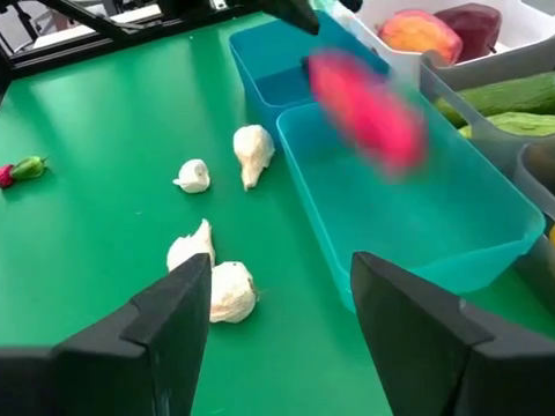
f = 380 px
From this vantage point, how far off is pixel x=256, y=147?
Estimated at 37.2cm.
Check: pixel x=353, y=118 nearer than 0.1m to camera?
No.
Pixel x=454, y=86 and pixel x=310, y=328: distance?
It's about 26.9cm.
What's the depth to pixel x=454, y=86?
Close to 37.5cm.
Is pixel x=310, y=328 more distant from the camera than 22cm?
Yes.
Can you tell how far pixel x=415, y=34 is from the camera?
It's 39.8cm away.
